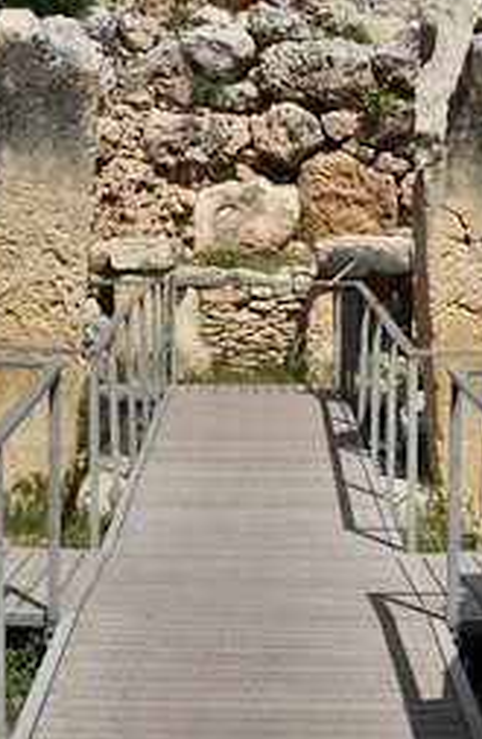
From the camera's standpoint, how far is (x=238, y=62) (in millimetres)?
14056

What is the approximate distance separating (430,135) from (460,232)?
62 cm

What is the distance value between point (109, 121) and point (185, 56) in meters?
1.14

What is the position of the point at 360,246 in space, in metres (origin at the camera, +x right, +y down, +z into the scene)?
(0.92, -0.95, 10.96)

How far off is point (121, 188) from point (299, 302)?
233cm

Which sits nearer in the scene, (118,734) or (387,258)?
(118,734)

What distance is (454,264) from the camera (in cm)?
774

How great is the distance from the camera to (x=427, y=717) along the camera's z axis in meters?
4.38

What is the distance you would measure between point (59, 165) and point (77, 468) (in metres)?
1.70

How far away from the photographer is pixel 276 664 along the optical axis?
4798mm

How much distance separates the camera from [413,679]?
4698 mm

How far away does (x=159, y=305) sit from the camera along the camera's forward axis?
9.99 meters

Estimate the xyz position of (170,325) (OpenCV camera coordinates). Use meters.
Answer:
(-0.54, -0.34, 10.96)

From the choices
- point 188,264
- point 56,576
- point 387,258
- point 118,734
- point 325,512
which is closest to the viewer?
point 118,734

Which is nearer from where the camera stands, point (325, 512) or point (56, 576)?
point (56, 576)

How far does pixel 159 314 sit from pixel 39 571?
434 centimetres

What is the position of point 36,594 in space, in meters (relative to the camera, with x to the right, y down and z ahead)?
(-0.79, 0.87, 5.52)

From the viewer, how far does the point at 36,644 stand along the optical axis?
5.48 m

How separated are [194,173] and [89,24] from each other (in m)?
2.30

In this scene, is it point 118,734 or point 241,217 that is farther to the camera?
point 241,217

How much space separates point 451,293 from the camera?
7738 mm

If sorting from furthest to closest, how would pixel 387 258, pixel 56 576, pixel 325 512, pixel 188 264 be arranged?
pixel 188 264 > pixel 387 258 > pixel 325 512 > pixel 56 576

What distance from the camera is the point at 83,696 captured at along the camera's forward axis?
14.7 feet
